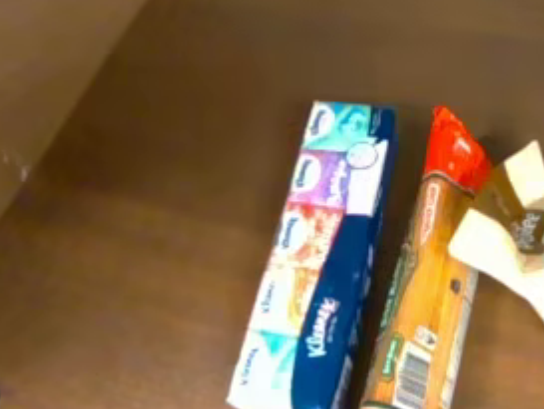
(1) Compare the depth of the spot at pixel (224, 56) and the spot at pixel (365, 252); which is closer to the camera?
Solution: The spot at pixel (365, 252) is the nearer one.
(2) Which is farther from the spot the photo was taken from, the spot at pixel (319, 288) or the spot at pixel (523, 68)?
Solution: My answer is the spot at pixel (523, 68).
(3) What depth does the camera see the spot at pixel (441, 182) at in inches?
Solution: About 19 inches.
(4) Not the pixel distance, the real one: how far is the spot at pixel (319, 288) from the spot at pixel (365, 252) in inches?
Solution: Estimated: 2 inches.
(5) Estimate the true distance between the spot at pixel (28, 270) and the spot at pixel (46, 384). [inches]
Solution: 5 inches
